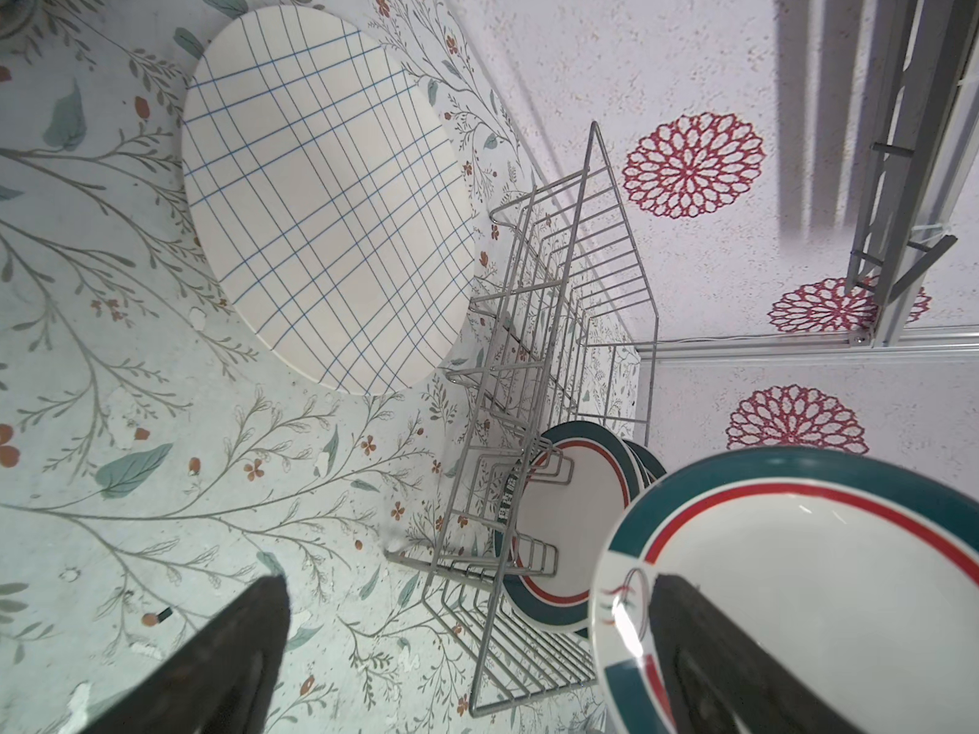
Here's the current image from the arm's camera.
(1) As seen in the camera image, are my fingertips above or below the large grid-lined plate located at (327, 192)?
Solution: Below.
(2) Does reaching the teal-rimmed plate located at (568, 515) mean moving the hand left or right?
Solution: Right.
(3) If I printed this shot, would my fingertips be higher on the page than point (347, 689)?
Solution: Yes.
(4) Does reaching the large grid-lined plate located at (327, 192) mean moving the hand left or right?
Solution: Left.
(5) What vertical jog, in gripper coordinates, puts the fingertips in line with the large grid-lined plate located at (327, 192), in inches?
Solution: Up by 2.3 in.
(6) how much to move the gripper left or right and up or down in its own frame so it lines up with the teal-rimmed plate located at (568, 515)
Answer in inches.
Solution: Right by 3.9 in and down by 8.4 in.
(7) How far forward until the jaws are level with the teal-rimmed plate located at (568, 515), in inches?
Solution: 9.1 in.
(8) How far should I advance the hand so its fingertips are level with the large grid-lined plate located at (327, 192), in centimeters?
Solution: 25.1 cm.
